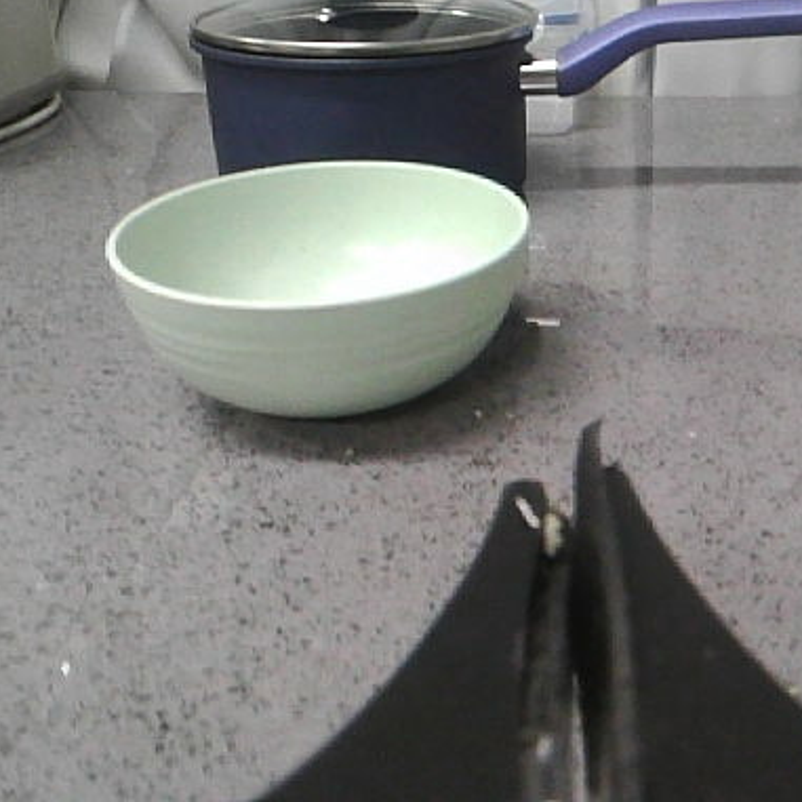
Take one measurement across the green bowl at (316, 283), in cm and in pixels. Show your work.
Actual span: about 11.8 cm
Edges: (125, 300), (522, 279)
Span in pixels = sqrt((522 - 125)^2 + (300 - 279)^2) = 398 px
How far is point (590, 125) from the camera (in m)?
0.68
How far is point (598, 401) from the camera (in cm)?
34.5
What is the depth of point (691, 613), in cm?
8.3
